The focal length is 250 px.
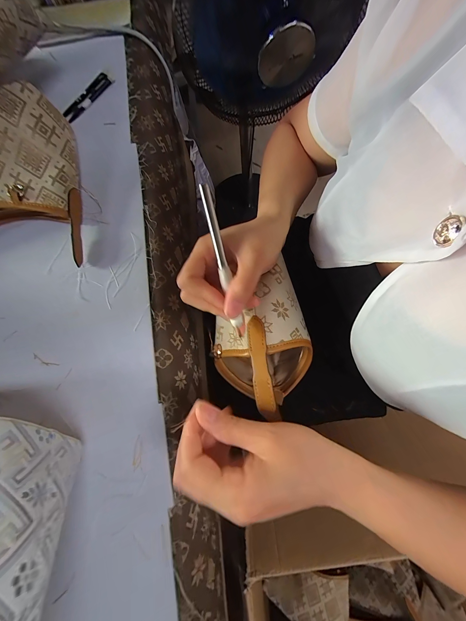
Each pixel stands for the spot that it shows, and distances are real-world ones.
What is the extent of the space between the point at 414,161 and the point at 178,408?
31.3 cm

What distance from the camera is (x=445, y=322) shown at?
16.8 centimetres

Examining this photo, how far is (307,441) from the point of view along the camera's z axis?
0.600 feet

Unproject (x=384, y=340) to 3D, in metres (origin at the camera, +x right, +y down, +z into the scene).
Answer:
(0.137, 0.026, 0.217)

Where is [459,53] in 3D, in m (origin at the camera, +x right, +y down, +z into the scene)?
(0.138, -0.157, 0.136)

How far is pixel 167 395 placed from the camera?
282mm

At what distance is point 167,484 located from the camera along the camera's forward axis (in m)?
0.266

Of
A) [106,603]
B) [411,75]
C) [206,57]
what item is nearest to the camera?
[411,75]

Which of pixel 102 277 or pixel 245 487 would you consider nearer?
pixel 245 487

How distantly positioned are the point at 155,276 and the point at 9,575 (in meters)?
0.250

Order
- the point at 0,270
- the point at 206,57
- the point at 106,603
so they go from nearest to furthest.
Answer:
the point at 106,603 → the point at 0,270 → the point at 206,57

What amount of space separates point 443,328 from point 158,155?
1.259ft

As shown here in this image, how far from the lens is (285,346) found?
25.0cm

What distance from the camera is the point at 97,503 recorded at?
0.266m

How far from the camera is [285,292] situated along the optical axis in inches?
10.99

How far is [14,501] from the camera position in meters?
0.178

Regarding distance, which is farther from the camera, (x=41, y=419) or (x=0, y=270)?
(x=0, y=270)

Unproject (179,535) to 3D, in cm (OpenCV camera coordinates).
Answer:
(-5.3, 22.3, 26.0)

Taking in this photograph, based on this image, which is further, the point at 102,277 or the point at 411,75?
the point at 102,277

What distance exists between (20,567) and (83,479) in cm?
10.4

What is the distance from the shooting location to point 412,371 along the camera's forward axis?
8.00 inches

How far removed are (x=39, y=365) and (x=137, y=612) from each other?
0.852 feet

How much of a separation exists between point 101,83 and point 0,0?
10.5cm
